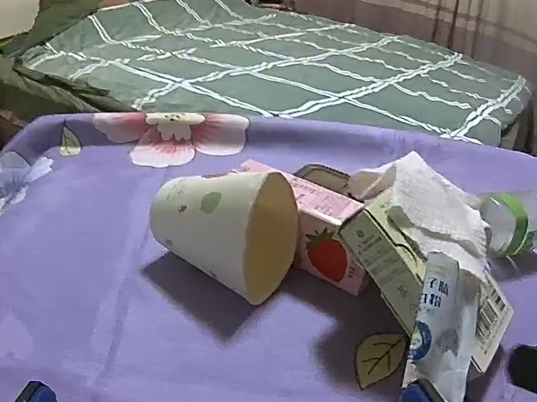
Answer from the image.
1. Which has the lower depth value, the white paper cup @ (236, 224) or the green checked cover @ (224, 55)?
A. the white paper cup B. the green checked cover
A
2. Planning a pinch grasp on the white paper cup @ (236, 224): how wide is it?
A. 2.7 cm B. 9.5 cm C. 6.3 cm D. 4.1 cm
B
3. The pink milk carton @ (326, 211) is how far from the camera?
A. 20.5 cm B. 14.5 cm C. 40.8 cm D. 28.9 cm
D
